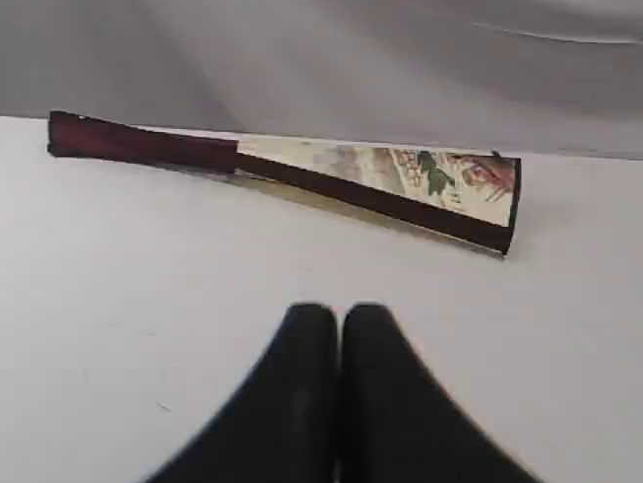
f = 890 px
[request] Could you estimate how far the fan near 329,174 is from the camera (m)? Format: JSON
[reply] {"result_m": 0.600}
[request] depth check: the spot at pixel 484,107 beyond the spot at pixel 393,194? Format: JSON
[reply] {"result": true}
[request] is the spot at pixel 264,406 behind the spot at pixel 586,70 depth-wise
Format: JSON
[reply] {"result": false}
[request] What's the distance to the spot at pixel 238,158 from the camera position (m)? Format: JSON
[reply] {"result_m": 0.613}
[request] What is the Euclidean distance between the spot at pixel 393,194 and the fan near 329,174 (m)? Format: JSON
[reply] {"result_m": 0.046}
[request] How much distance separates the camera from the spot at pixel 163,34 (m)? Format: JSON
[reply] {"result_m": 1.471}
